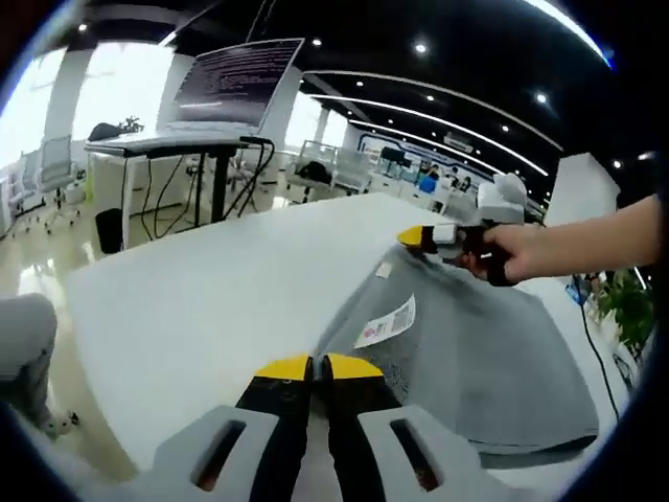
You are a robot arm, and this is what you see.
| the surface at 339,169 distance from the white table at 209,302 | 114.8 inches |
| shallower of the open screen at 235,78 and the white label at 387,322 | The white label |
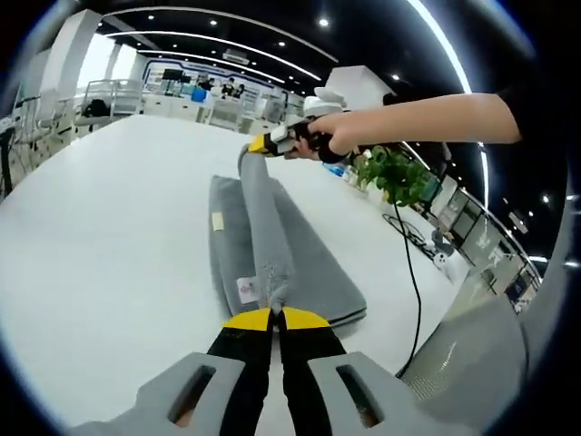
| the surface at 162,262 distance from the potted plant at 397,174 | 34.3 inches |
| shallower of the grey towel at 272,245 and the potted plant at 397,174 | The grey towel |
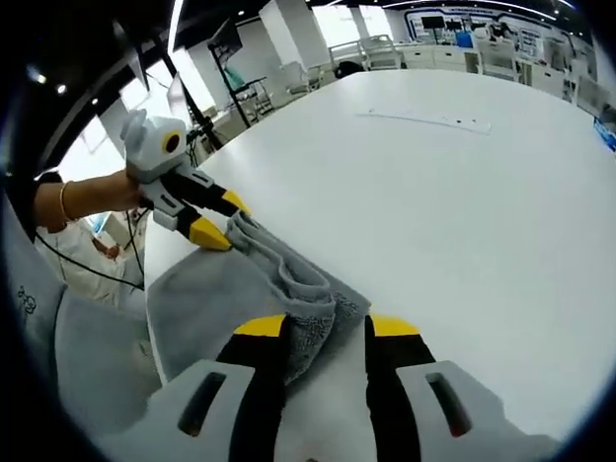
| the surface at 230,259 distance from the surface at 411,361 | 7.6 inches |
| shallower of the surface at 296,104 and the surface at 333,351 | The surface at 333,351 |
